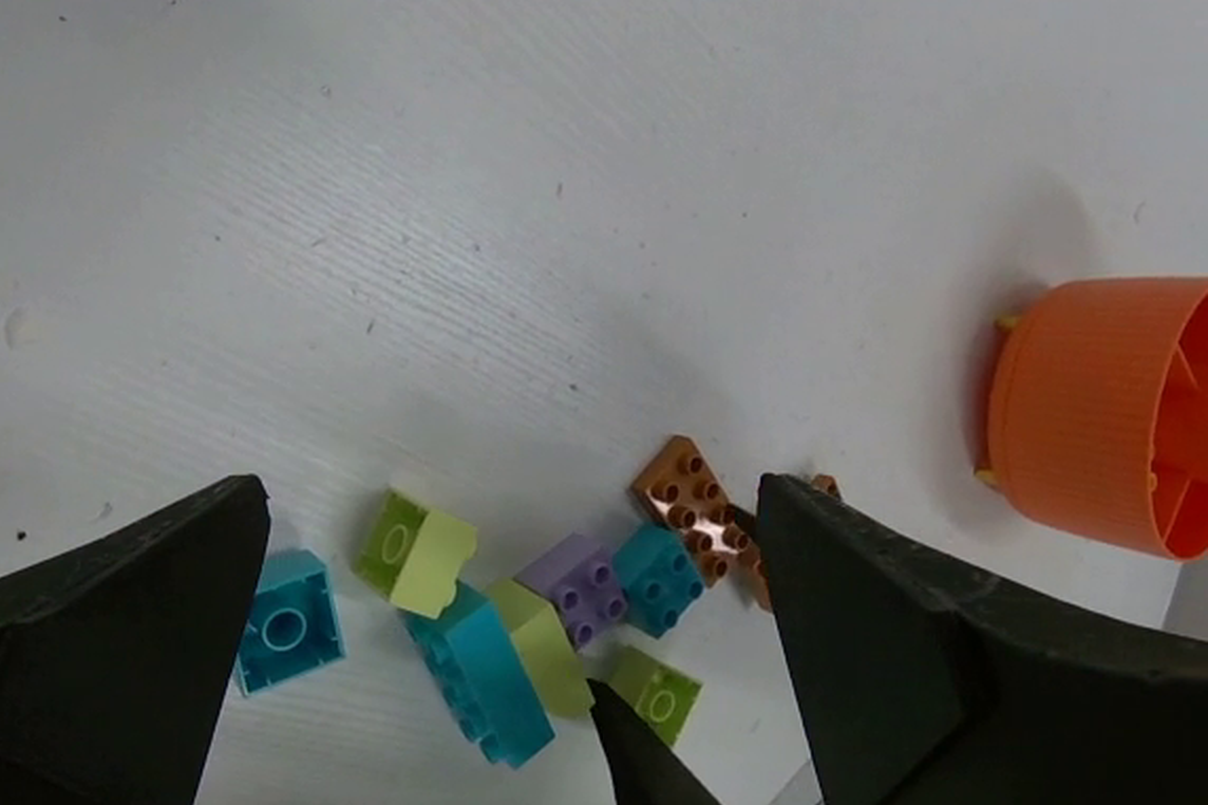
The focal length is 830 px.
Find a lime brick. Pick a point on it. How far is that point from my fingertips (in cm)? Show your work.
Where the fingertips would meet: pixel (505, 493), depth ≈ 14.9 cm
Lime brick: pixel (529, 618), depth ≈ 28.1 cm
Ahead = object depth - fingertip depth = 28.1 - 14.9 = 13.2 cm
Right of the fingertips ≈ 0.3 cm
Down from the fingertips ≈ 5.7 cm
Total distance = sqrt(ahead^2 + right^2 + down^2) = sqrt(13.2^2 + 0.3^2 + 5.7^2) = 14.4 cm
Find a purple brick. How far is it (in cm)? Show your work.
Location: (571, 575)
Edges: (551, 552), (611, 625)
Size in pixels = sqrt((611 - 551)^2 + (625 - 552)^2) = 94 px
True size ≈ 3.5 cm
Depth = focal length * true size / size in pixels = 830 * 3.5 / 94 = 30.9 cm
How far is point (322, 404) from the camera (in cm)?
26.3
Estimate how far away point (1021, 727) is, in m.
0.069
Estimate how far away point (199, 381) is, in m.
0.241
